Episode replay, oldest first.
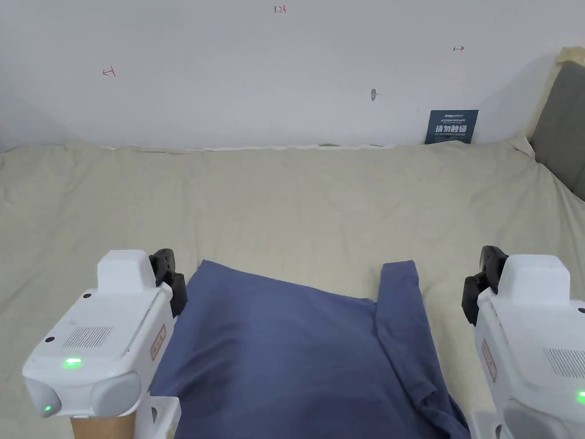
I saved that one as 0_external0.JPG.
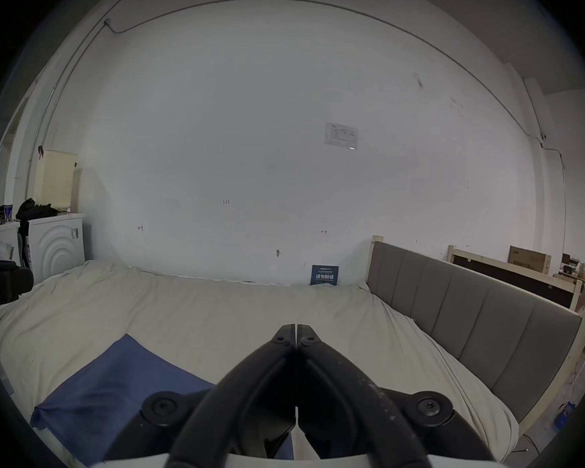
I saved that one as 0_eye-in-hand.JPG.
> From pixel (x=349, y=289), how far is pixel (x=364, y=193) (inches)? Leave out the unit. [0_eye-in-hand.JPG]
24.5
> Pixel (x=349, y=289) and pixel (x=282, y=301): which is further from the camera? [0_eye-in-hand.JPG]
pixel (x=349, y=289)
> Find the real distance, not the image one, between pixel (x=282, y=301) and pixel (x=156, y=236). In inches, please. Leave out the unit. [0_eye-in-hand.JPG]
37.1
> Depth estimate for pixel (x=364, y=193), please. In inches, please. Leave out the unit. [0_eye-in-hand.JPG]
46.6
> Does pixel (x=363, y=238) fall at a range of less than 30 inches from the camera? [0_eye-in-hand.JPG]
No.
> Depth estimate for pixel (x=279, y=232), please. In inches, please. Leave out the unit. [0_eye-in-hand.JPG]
45.7
